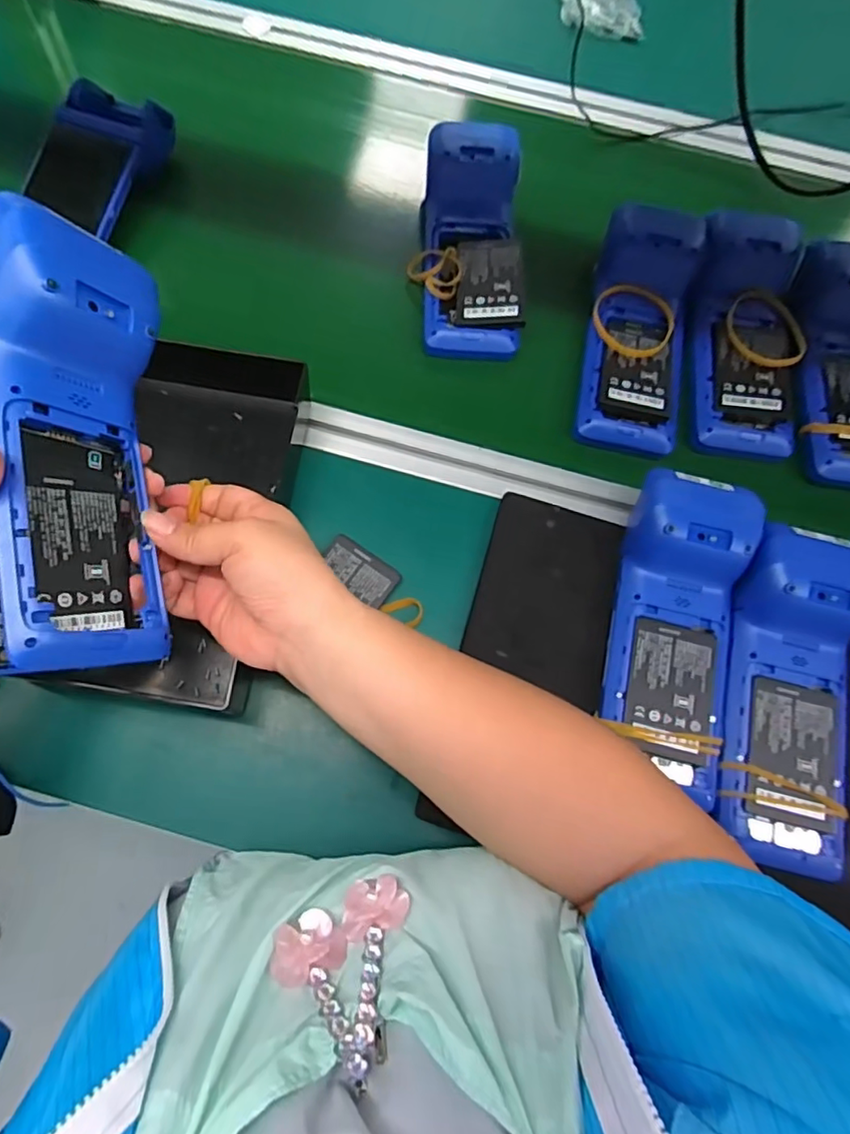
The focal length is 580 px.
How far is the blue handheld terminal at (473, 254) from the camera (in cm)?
50.8
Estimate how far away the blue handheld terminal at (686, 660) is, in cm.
39.7
